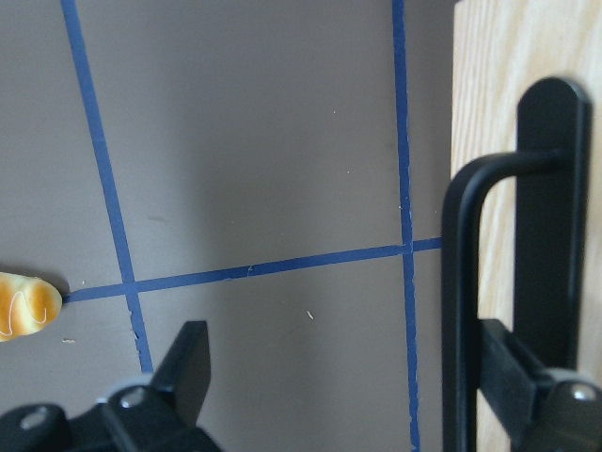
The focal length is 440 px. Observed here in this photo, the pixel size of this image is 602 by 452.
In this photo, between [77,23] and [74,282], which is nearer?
[77,23]

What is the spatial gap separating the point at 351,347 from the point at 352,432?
91 mm

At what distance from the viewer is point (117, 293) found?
0.360m

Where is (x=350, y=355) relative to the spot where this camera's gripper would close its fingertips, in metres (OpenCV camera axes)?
(0.027, 0.081, 0.243)

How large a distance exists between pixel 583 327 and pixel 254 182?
25.6cm

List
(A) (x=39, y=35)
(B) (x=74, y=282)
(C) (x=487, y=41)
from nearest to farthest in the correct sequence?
(C) (x=487, y=41) → (A) (x=39, y=35) → (B) (x=74, y=282)

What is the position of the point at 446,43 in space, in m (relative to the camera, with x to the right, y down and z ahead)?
(0.108, -0.142, 0.346)

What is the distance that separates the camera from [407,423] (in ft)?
1.407

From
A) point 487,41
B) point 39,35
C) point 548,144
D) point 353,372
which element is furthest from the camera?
point 353,372

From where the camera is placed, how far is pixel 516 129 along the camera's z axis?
0.546 feet

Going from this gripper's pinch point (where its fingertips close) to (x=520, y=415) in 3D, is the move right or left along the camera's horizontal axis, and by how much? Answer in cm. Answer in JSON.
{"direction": "right", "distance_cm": 4.3}

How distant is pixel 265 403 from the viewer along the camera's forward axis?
0.403m

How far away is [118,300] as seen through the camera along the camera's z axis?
0.362 metres

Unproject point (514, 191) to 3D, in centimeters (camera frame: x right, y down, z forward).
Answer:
(7.9, -1.3, 16.9)

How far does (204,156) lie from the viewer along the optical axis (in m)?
0.344

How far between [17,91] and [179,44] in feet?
0.396

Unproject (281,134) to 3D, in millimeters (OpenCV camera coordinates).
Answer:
(-21, -71, 347)

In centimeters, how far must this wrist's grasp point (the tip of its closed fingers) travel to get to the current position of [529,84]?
11.5

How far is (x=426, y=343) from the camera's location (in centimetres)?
41.0

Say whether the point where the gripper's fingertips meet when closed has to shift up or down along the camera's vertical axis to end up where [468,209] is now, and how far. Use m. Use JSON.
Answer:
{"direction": "up", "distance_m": 0.043}

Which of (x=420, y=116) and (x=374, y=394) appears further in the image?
(x=374, y=394)

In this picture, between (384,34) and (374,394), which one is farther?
(374,394)

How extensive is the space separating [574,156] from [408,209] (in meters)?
0.234

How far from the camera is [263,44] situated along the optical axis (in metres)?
0.330

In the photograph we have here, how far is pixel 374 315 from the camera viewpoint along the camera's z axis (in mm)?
396

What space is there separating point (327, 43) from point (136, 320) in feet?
0.891
